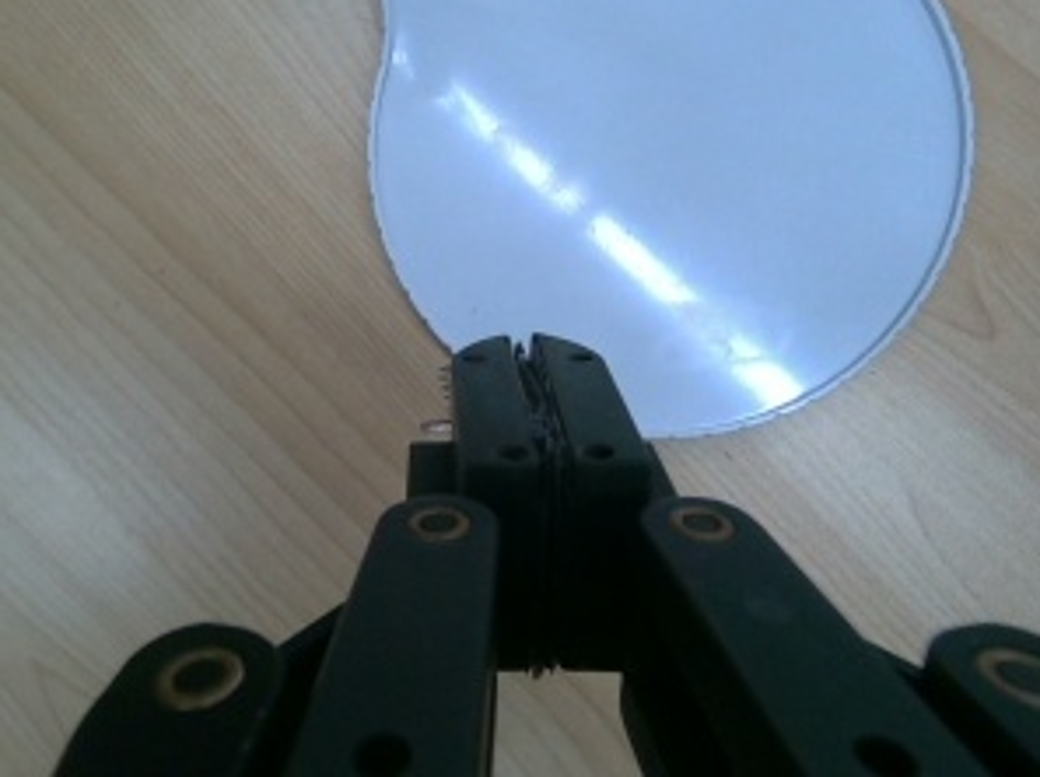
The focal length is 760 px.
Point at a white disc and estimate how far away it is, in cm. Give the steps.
Pixel: (674, 117)
Opposite edges: (376, 187), (968, 187)
Size in pixels = 968 - 376 = 592 px
Actual size ≈ 16.6 cm
Distance from the camera = focal length · actual size / size in pixels = 760 · 16.6 / 592 = 21.3 cm
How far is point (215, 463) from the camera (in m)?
0.242
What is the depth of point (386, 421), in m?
0.237
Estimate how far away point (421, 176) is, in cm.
22.2
